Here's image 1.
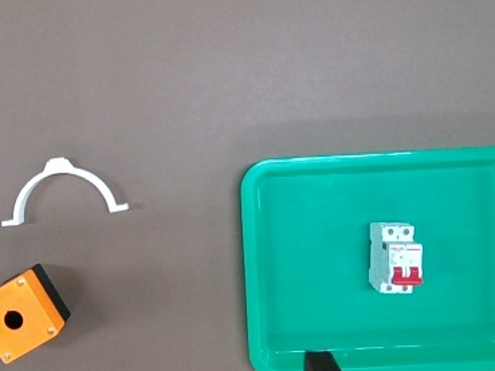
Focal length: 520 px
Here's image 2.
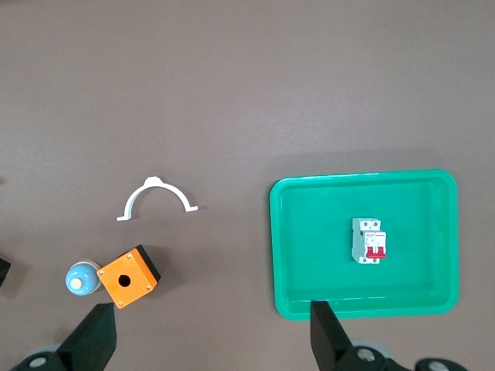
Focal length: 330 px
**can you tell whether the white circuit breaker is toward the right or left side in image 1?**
right

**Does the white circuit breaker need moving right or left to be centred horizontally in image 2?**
left

